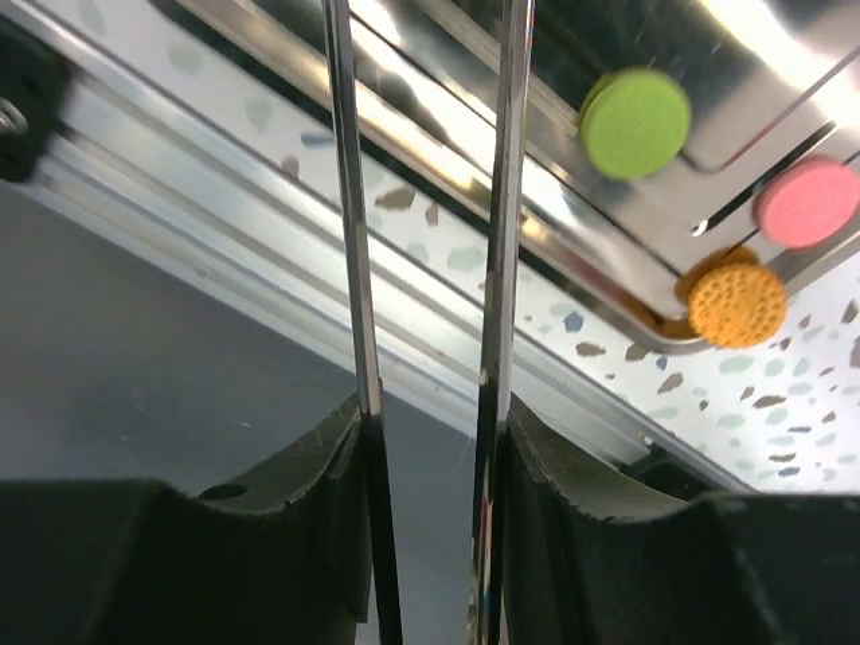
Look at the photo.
- If this photo were mirrored left to right, would the pink cookie at column 813, row 198 end up on the left half?
- Yes
- If horizontal pixel positions are counted from the image's right edge, is the pink cookie at column 813, row 198's value smaller or larger than the gripper's?
- Smaller
